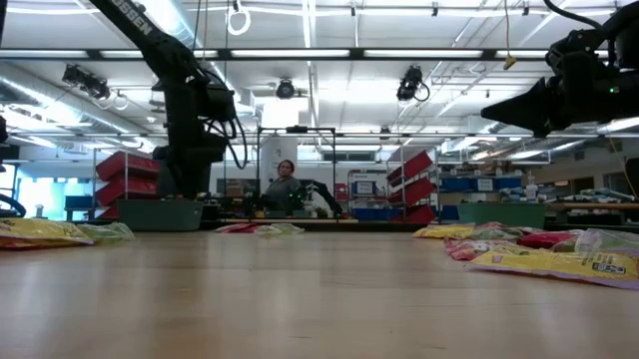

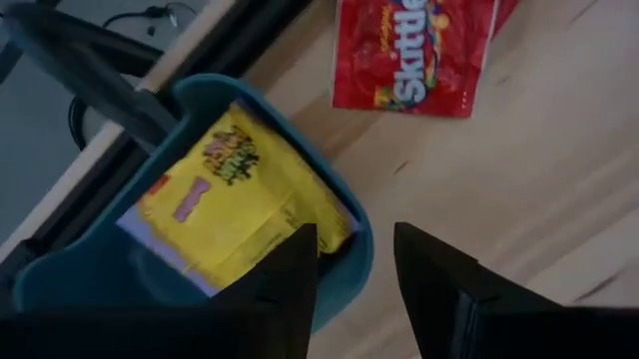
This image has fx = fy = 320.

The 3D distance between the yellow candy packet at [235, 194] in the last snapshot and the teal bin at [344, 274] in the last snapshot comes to 5.7 centimetres.
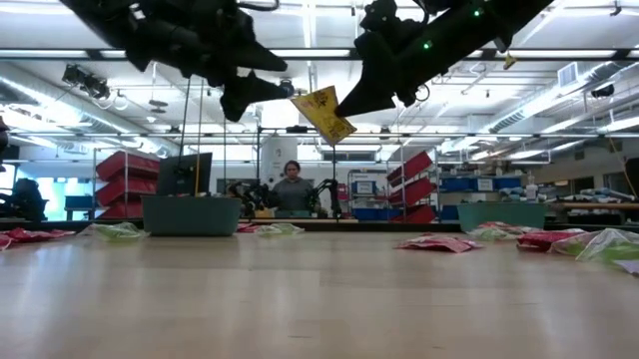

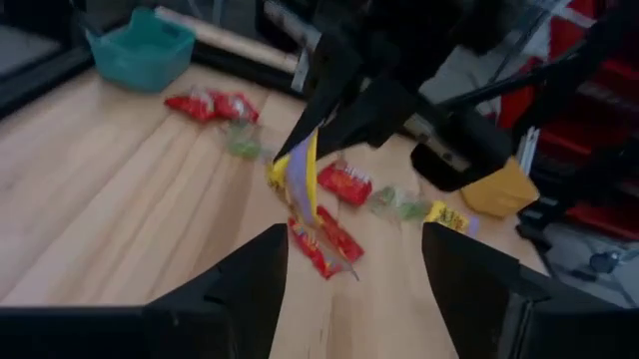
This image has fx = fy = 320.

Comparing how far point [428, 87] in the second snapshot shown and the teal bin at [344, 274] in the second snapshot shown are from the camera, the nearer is the teal bin at [344, 274] in the second snapshot shown.
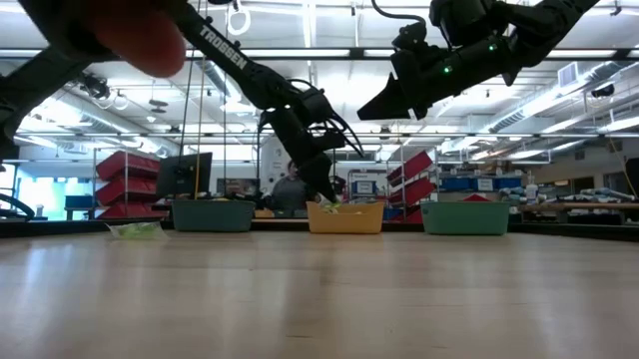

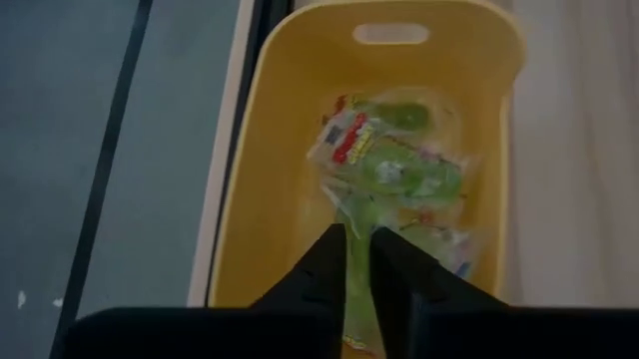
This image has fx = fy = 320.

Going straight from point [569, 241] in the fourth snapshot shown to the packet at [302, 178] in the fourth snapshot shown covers 273.2 centimetres.
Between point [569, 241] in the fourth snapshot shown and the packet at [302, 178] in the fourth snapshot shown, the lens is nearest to the packet at [302, 178] in the fourth snapshot shown.
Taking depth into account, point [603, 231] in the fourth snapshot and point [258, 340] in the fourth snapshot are 235.8 centimetres apart.
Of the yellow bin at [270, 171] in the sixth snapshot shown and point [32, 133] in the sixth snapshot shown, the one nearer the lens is the yellow bin at [270, 171] in the sixth snapshot shown.
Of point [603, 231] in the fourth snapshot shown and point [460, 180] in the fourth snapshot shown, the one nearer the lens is point [460, 180] in the fourth snapshot shown.
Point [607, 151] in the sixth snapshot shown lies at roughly 15.2 centimetres from the camera.
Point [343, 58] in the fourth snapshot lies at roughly 18.4 centimetres from the camera.
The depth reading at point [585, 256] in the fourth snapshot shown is 214.5 centimetres.
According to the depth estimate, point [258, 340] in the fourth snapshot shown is 7.5 centimetres from the camera.
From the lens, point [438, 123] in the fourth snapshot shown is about 19.9 centimetres away.
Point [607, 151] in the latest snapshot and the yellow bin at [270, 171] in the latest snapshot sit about 16.0 centimetres from each other.
